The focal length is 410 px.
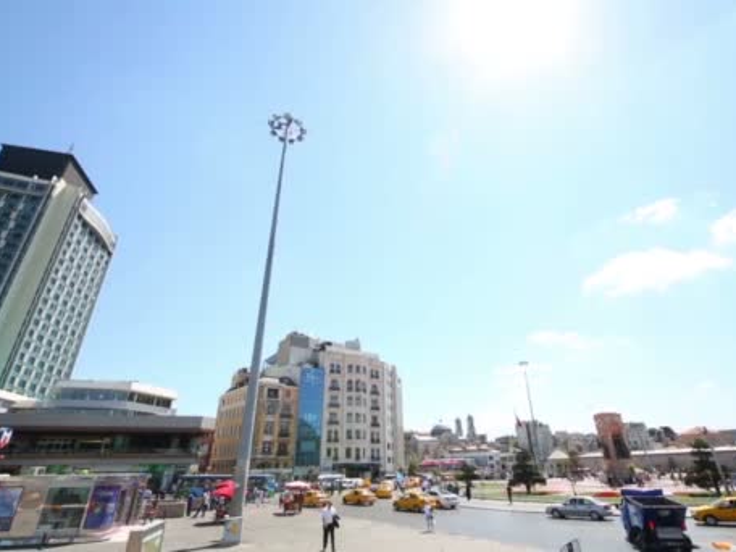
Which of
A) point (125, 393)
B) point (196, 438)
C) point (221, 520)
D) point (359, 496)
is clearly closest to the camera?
point (221, 520)

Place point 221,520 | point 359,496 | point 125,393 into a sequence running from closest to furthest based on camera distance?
point 221,520, point 359,496, point 125,393

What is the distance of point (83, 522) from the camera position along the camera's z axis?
1800 centimetres

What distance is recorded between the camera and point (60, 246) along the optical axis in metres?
79.5

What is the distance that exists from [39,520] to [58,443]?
3313 cm

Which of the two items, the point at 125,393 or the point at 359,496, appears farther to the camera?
the point at 125,393

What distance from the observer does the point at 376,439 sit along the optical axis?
234 feet

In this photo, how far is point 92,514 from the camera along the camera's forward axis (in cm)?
1834

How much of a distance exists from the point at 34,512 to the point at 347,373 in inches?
2290

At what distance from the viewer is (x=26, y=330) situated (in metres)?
71.3

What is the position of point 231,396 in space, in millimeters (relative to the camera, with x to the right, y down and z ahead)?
(-22132, 19946, 70092)

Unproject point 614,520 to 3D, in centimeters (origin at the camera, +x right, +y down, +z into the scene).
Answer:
(1418, 1403, 2264)

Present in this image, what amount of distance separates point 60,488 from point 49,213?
257ft

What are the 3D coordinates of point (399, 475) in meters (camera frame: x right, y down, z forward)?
(4.82, 28.75, 59.21)

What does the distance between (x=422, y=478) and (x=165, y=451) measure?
4242 centimetres

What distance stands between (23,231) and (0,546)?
75.2 meters

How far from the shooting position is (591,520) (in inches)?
901

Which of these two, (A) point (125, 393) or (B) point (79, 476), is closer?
(B) point (79, 476)

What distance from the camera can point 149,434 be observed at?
152ft

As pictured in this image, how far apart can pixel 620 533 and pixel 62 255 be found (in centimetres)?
9254

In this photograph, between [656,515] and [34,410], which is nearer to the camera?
[656,515]

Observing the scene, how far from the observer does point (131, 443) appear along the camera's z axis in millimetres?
45462

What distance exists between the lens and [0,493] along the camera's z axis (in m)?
17.0
